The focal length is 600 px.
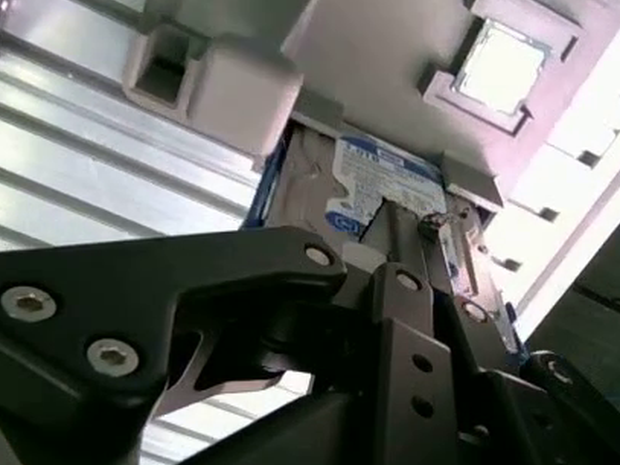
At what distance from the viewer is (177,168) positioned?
0.361 meters

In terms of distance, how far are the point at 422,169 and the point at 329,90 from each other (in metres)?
0.065

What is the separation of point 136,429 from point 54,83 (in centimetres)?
31.2

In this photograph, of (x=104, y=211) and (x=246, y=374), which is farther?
(x=104, y=211)

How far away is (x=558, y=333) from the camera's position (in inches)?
54.74

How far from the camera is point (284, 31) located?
312 millimetres

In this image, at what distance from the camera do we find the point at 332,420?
0.082 m

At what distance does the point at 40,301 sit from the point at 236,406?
392 millimetres

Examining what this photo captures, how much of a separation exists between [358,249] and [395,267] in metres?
0.015

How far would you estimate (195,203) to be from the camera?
371mm

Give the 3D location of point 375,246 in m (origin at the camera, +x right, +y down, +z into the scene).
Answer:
(0.016, 0.003, 0.148)

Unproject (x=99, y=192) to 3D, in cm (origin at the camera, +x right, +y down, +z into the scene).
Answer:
(-12.5, -2.3, 37.3)

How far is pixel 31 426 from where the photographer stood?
7.2 centimetres

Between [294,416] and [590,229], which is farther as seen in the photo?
[590,229]

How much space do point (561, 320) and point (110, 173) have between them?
1.257 meters

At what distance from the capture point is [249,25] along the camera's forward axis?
1.029ft

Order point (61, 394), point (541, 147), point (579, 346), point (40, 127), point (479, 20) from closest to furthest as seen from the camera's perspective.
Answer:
point (61, 394) → point (479, 20) → point (541, 147) → point (40, 127) → point (579, 346)

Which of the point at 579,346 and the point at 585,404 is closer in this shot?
the point at 585,404

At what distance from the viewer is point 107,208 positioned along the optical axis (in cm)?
37.7

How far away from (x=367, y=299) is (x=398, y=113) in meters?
0.227

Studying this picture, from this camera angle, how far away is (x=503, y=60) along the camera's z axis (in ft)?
0.969

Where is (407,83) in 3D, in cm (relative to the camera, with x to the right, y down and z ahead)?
(5.1, -7.8, 31.9)

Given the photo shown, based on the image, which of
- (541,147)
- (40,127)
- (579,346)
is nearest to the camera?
(541,147)
